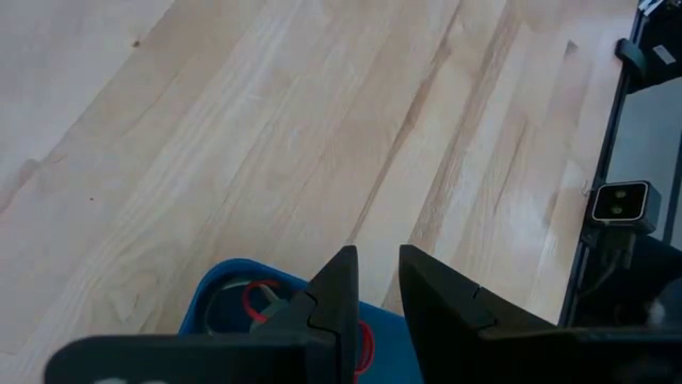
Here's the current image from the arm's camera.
Prompt: Depth of the spot at (239, 73) from the viewer in mm? Leave out the unit.
Response: 242

Prompt: Ranking the spot at (255, 19) and the spot at (71, 324) by distance from the camera, which comes out farther?
Response: spot at (255, 19)

Prompt: Camera-to-spot at (18, 49) range in mm? Leave out the unit.
Response: 195

Prompt: Can you tell how far the spot at (231, 177) is from the camera in mm? Leave out the unit.
Response: 231

